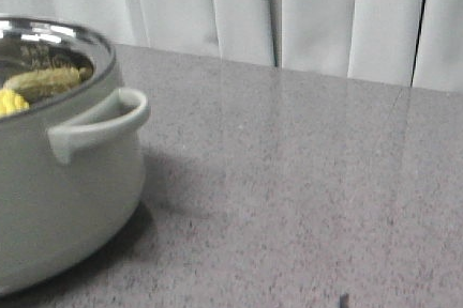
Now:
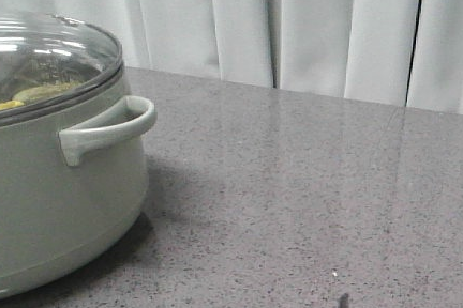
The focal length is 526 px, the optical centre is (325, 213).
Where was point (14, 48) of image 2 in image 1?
[1, 34]
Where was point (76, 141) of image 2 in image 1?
[67, 140]
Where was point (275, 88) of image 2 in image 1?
[277, 67]
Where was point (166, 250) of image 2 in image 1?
[165, 244]
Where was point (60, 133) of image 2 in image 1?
[50, 131]
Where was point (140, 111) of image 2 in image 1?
[133, 105]
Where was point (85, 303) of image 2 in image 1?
[82, 300]
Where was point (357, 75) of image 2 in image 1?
[361, 54]
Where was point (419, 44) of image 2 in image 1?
[426, 21]
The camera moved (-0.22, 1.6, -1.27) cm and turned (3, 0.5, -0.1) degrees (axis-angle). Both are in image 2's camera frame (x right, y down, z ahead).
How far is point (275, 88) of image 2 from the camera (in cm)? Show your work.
Match in image 1: (277, 67)
Lens distortion: small
Without the rotation = (277, 67) rotated by (-3, -0.5, 0.1) degrees = (273, 96)
Parallax in y = 96 - 88 = 8 px, too small to triangulate
Depth ≈ 79.8 cm
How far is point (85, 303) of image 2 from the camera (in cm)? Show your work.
Match in image 1: (82, 300)
Lens distortion: small
Without the rotation = (82, 300) rotated by (-3, -0.5, 0.1) degrees = (74, 329)
Parallax in y = 329 - 303 = 26 px
Pixels from centre = 329 - 213 = 116 px
Depth = (focal length · move down - pixels from centre · move ahead) / parallax = (526 · 1.6 - 116 · (-1.27)) / 26 = (841.6 - (-147.32)) / 26 = 988.92 / 26 = 38.0 cm
